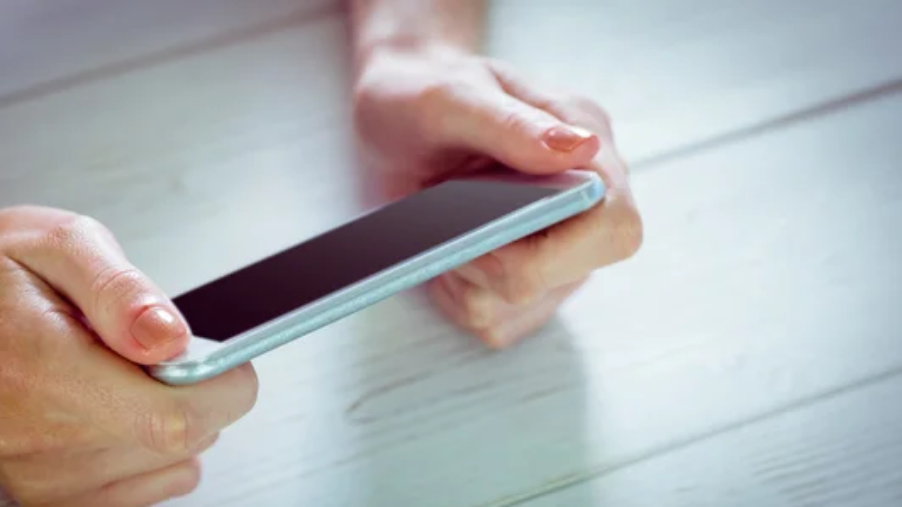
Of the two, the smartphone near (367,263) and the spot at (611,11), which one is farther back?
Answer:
the spot at (611,11)
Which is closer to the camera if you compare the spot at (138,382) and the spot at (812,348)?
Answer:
the spot at (138,382)
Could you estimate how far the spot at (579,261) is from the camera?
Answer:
540 mm
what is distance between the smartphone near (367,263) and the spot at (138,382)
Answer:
68 mm
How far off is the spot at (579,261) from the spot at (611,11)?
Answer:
203 mm
